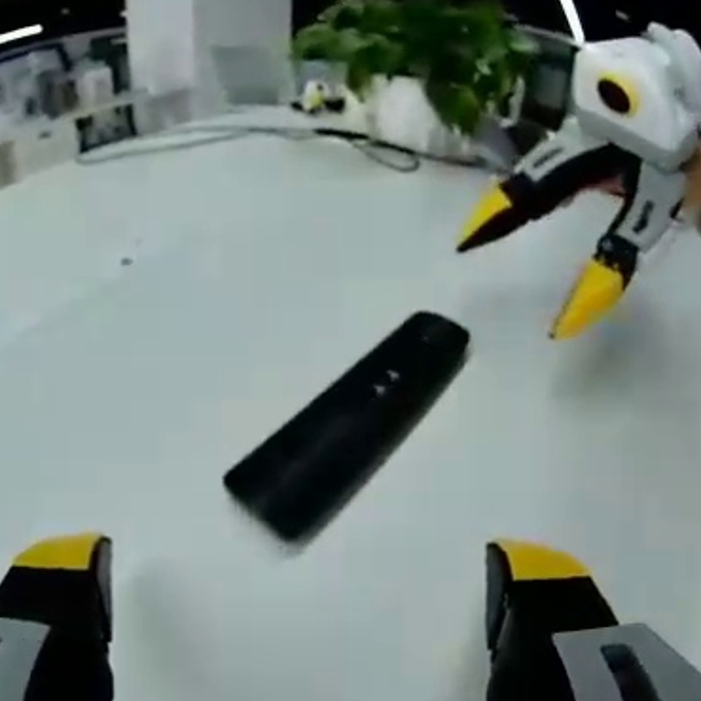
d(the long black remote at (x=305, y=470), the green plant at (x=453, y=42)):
587 mm.
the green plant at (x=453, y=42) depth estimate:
420 mm.
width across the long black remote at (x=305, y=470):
39 mm.
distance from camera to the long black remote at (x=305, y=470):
150 mm.
